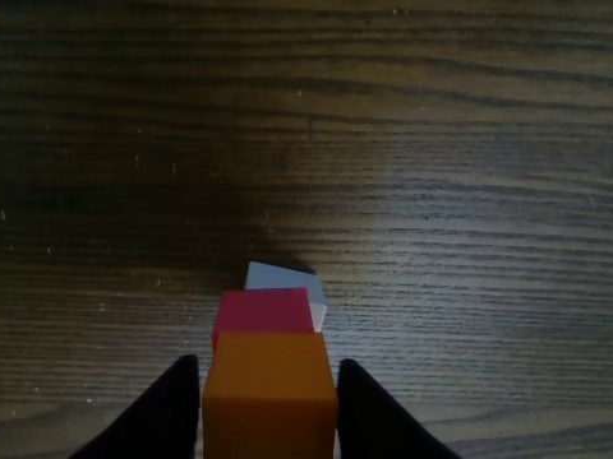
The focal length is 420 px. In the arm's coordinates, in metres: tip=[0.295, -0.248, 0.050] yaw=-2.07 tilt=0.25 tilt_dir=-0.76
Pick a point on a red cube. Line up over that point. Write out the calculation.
Red cube: at (263, 313)
Where the gripper would land: (262, 383)
Offset right in the picture ≈ 0.001 m
Offset up in the picture ≈ 0.009 m
Picture right, in the arm's axes = (cos(yaw), sin(yaw)) = (cos(-2.07), sin(-2.07)) = (-0.479, -0.878)
Picture up, in the arm's axes = (-sin(yaw), cos(yaw)) = (0.878, -0.479)
Move = offset right * picture right + offset up * picture up = 0.001 * (-0.479, -0.878) + 0.009 * (0.878, -0.479) = (0.007, -0.005) m
New position = tip + move = (0.295, -0.248) + (0.007, -0.005) = (0.302, -0.253) m
Length of the move = sqrt(0.007^2 + (-0.005)^2) = 0.009 m
Lined up to begin with (within 0.02 m)? 0.009 < 0.02, so yes
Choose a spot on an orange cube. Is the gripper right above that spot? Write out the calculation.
Orange cube: at (270, 392)
Where the gripper would land: (262, 383)
Offset right in the picture ≈ 0.002 m
Offset up in the picture ≈ 0.008 m (measured in the arm's xy plane; from this camera angle, the point appears below the landing spot)
Picture right, in the arm's axes = (cos(yaw), sin(yaw)) = (cos(-2.07), sin(-2.07)) = (-0.479, -0.878)
Picture up, in the arm's axes = (-sin(yaw), cos(yaw)) = (0.878, -0.479)
Move = offset right * picture right + offset up * picture up = 0.002 * (-0.479, -0.878) + 0.008 * (0.878, -0.479) = (0.006, -0.006) m
New position = tip + move = (0.295, -0.248) + (0.006, -0.006) = (0.301, -0.254) m
Length of the move = sqrt(0.006^2 + (-0.006)^2) = 0.008 m
Lined up (within 0.02 m)? 0.008 < 0.02, so yes
